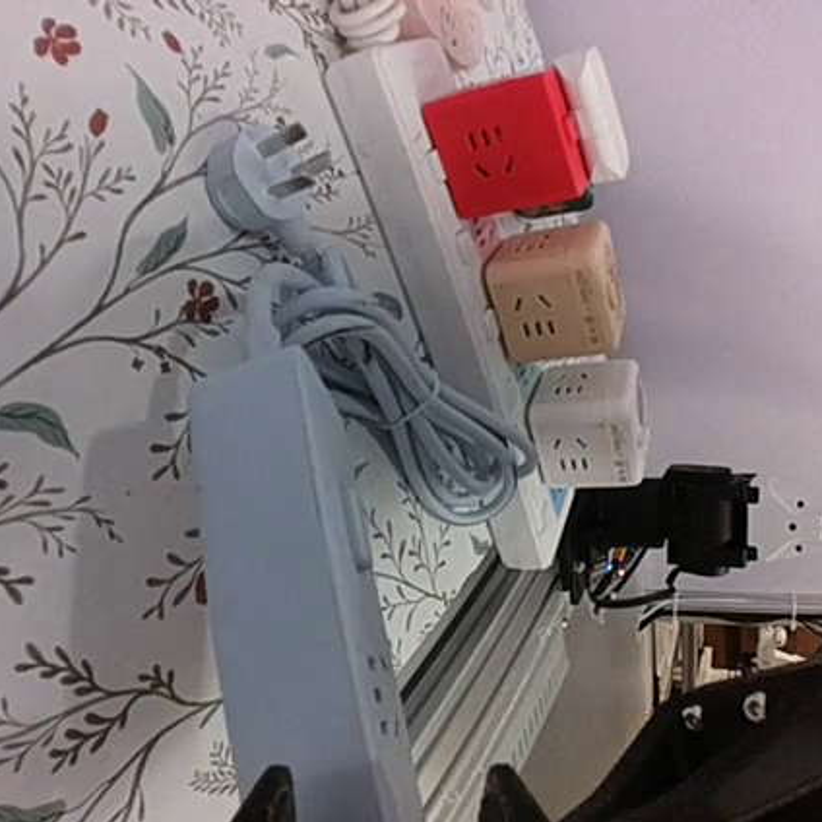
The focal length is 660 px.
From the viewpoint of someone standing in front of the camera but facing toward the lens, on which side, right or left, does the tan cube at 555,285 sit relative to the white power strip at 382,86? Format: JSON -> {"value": "left"}
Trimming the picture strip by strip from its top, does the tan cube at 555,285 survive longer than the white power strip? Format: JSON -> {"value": "yes"}
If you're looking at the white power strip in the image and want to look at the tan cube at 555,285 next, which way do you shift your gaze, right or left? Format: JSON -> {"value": "right"}
